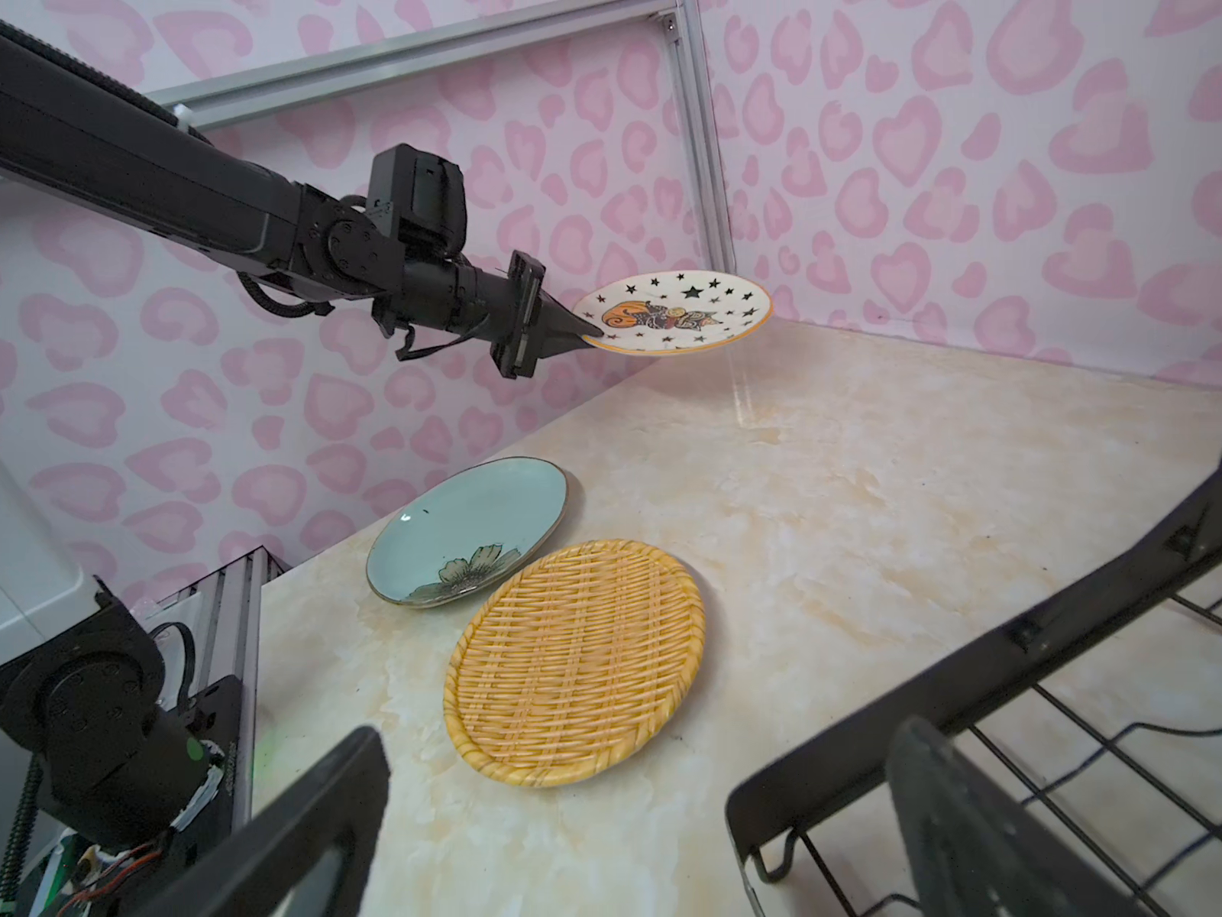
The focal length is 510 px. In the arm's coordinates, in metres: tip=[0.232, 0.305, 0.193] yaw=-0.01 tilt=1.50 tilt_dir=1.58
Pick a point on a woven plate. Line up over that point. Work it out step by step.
Woven plate: at (578, 659)
Spot straight below the gripper: below the picture
Error right in the picture ≈ -0.085 m
Error up in the picture ≈ 0.178 m
Picture right, in the arm's axes = (cos(yaw), sin(yaw)) = (cos(-0.01), sin(-0.01)) = (1.000, -0.010)
Picture up, in the arm's axes = (-sin(yaw), cos(yaw)) = (0.010, 1.000)
Move = error right * picture right + error up * picture up = -0.085 * (1.000, -0.010) + 0.178 * (0.010, 1.000) = (-0.083, 0.179) m
New position = tip + move = (0.232, 0.305) + (-0.083, 0.179) = (0.149, 0.484) m
Length of the move = sqrt((-0.083)^2 + 0.179^2) = 0.197 m
Lined up already (within 0.02 m)? 0.197 >= 0.02, so no
